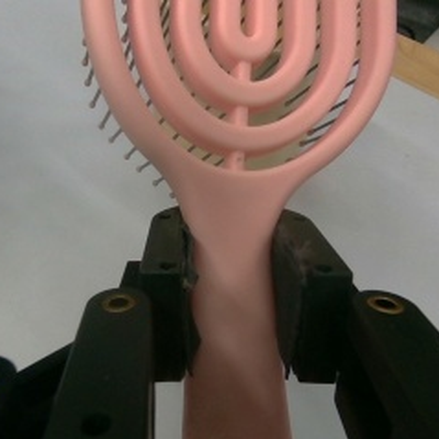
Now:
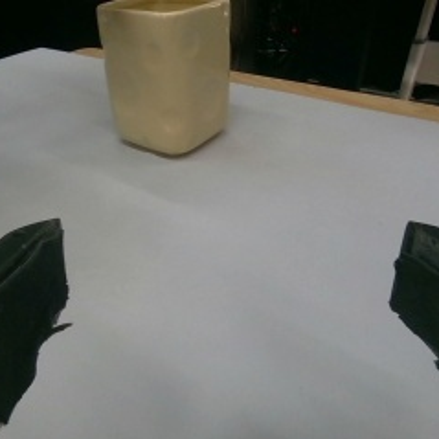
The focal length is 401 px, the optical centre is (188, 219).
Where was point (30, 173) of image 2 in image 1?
[40, 200]
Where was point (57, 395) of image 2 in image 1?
out of view
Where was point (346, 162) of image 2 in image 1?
out of view
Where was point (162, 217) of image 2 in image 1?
hidden
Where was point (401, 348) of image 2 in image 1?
out of view
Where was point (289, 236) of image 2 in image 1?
hidden
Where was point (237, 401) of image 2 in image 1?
out of view
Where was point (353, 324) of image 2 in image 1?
out of view
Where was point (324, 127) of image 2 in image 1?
[425, 156]
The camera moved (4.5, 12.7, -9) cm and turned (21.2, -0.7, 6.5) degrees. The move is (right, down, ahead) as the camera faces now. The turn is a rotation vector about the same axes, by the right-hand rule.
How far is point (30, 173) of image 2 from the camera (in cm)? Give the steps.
Match in image 1: (40, 200)
Lens distortion: small
With the camera's turn undone = (40, 200) rotated by (-21.2, 0.7, -6.5) degrees = (44, 371)
Parallax in y = 371 - 173 = 198 px
Pixels from centre = 371 - 219 = 152 px
Depth = (focal length * move down - pixels from centre * move ahead) / parallax = (401 * 12.7 - 152 * (-9)) / 198 = (5092.7 - (-1368)) / 198 = 6460.7 / 198 = 32.6 cm
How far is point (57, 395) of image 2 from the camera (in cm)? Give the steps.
Match in image 1: out of view, so can't triangulate
Depth: about 17.2 cm
